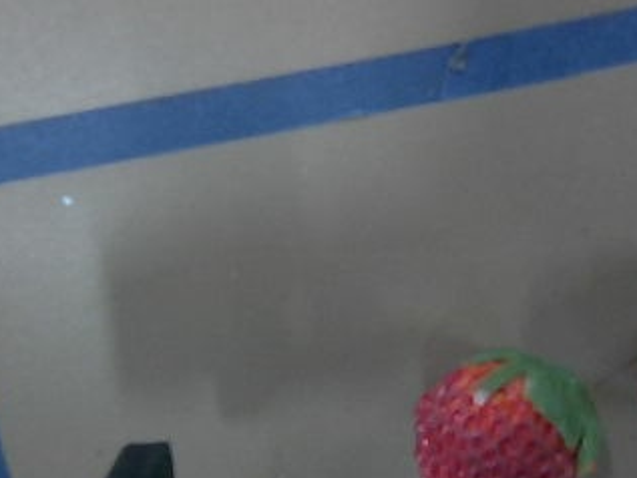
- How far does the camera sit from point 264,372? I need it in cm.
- 18 centimetres.
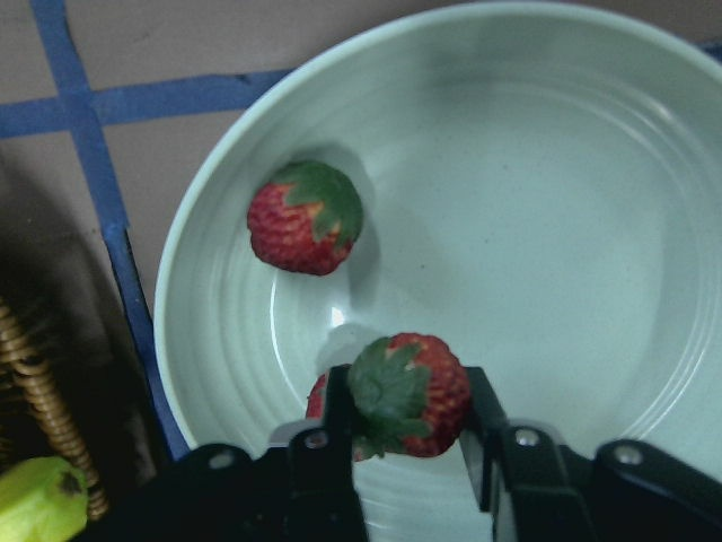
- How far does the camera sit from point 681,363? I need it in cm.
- 18 centimetres.
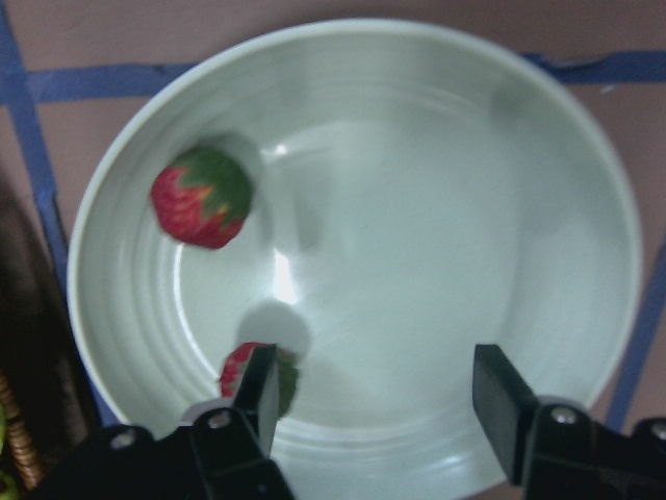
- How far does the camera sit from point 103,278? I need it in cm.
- 17 centimetres.
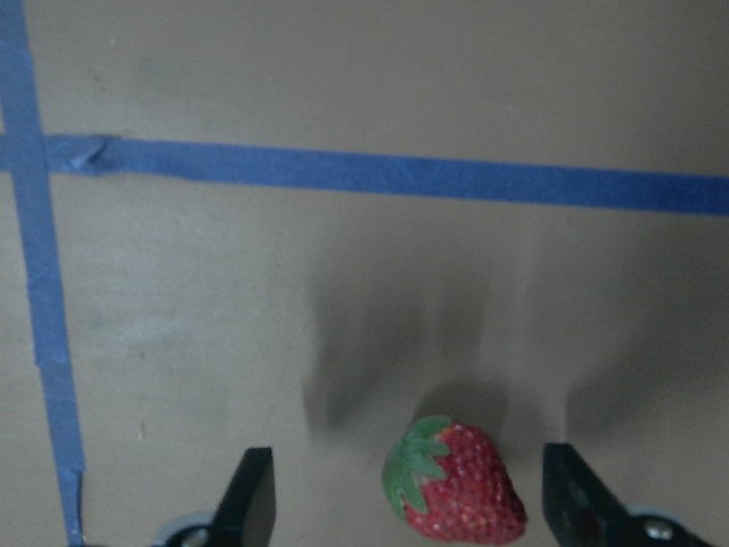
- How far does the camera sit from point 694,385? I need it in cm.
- 15 centimetres.
